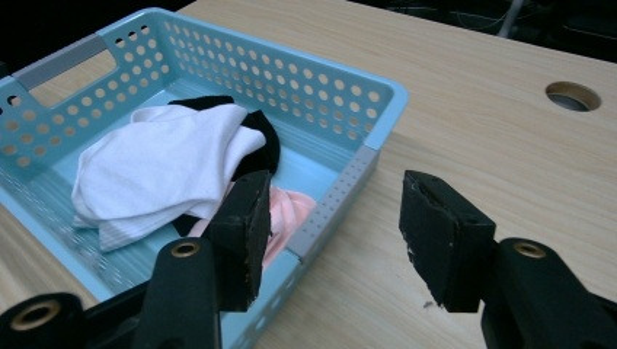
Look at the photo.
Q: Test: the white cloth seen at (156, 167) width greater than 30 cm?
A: Nope.
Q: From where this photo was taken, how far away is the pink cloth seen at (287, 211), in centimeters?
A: 24 cm.
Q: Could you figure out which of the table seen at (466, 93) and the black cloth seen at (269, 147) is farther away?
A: The table.
